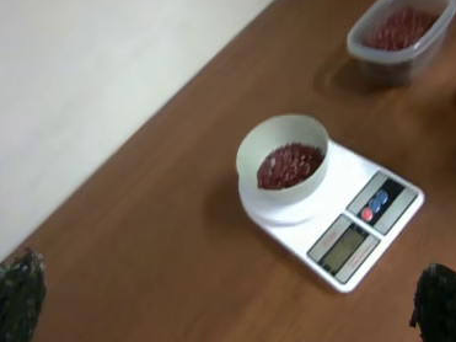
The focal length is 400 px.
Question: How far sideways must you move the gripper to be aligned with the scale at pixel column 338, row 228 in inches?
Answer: Roughly 4.8 inches to the right for the scale at pixel column 338, row 228.

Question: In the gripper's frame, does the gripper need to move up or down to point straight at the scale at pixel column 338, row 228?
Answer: For pointing at the scale at pixel column 338, row 228, the required vertical shift in the gripper frame is down.

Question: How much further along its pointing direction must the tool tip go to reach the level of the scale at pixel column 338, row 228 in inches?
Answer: Approximately 12.2 inches.

